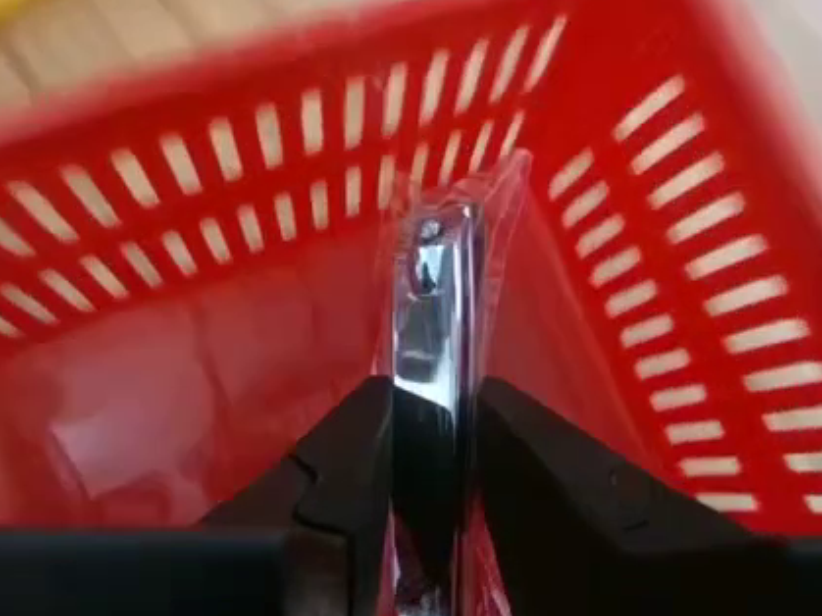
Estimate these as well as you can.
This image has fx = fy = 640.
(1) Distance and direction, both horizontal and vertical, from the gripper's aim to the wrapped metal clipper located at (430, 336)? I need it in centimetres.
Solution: Jog 0.3 cm to the left and 1.3 cm up.
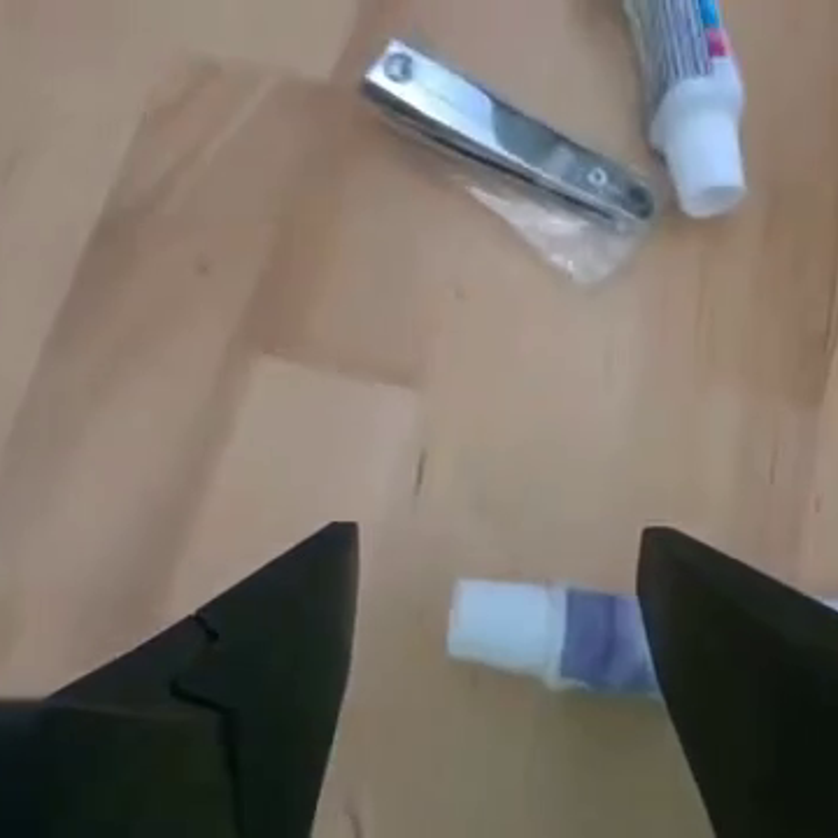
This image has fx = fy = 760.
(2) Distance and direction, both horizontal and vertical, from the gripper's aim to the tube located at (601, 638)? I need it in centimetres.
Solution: Jog 1.9 cm to the right and 3.1 cm down.
